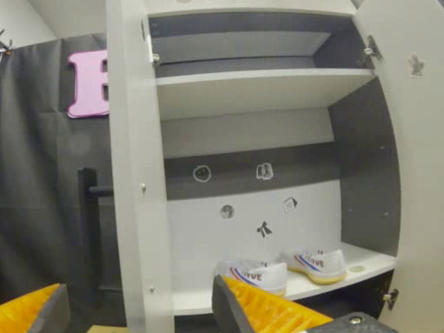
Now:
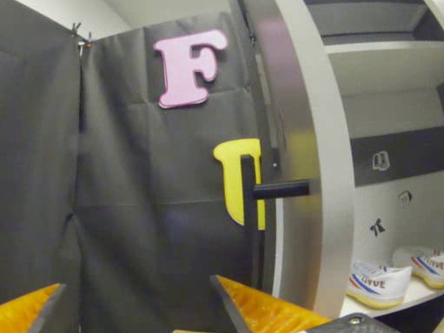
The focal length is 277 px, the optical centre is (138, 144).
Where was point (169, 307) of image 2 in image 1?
[84, 304]
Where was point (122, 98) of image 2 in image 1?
[35, 107]
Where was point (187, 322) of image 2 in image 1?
[102, 318]
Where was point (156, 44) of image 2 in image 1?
[71, 57]
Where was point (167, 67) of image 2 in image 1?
[78, 79]
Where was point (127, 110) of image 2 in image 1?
[38, 118]
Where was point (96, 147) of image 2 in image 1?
[8, 152]
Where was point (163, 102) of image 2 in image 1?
[72, 112]
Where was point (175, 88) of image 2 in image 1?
[84, 99]
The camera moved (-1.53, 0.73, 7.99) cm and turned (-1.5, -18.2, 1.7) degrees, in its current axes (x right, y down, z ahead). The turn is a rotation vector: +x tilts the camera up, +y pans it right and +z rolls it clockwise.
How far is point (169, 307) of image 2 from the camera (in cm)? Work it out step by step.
Match in image 1: (84, 304)
Lens distortion: too large to triangulate
Depth by eye ~ 79.3 cm
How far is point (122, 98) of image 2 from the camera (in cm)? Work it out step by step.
Match in image 1: (35, 107)
Lens distortion: too large to triangulate
Depth by eye ~ 107.7 cm
